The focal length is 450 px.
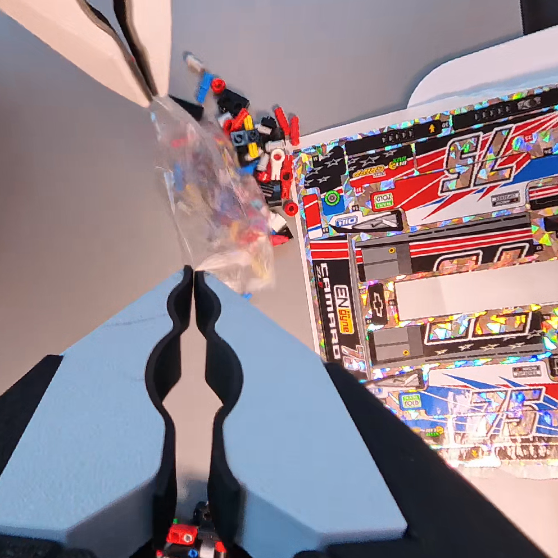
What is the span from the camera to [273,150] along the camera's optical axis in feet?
0.869

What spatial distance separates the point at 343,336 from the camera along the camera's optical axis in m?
0.272

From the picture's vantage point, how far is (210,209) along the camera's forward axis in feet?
0.549

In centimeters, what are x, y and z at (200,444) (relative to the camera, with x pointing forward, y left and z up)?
(27.5, 5.3, -10.7)

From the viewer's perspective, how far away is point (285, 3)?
0.900ft

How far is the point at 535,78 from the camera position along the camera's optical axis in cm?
26.7

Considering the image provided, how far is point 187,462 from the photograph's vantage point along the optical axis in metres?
0.275

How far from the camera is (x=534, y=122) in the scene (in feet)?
0.852

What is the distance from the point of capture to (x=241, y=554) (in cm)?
24.6

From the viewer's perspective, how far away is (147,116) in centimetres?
27.6
